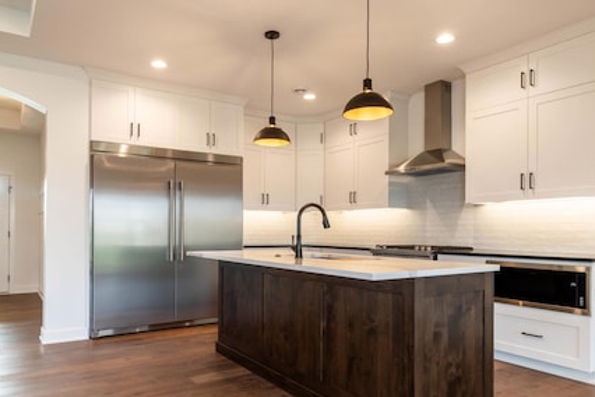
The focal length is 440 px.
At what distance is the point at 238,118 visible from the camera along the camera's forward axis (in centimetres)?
553

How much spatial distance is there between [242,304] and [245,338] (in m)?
0.28

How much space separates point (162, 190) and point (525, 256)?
11.7ft

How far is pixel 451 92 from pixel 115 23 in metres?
3.54

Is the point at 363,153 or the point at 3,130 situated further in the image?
the point at 3,130

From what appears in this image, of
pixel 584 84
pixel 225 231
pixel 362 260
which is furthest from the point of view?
pixel 225 231

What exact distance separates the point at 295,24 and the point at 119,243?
2.81 metres

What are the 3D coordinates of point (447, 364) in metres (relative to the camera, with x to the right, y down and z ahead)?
(0.77, 0.86, 2.30)

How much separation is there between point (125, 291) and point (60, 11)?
2726 mm

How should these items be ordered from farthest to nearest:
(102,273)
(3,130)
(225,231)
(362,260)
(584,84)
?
(3,130) → (225,231) → (102,273) → (584,84) → (362,260)

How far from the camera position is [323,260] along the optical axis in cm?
293

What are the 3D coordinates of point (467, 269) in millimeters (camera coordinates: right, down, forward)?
(879, 373, 2362)

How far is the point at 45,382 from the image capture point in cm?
304

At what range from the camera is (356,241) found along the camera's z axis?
6259mm

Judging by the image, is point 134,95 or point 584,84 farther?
point 134,95

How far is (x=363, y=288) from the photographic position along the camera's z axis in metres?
2.44

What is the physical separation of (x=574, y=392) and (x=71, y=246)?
449 cm

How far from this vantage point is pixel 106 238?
4444mm

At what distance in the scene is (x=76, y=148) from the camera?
4.43 metres

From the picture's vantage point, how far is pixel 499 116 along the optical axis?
4.25 metres

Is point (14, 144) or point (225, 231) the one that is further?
point (14, 144)

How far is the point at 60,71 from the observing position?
14.3ft

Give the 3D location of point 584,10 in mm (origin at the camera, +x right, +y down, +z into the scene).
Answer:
(2118, -1389, 3526)
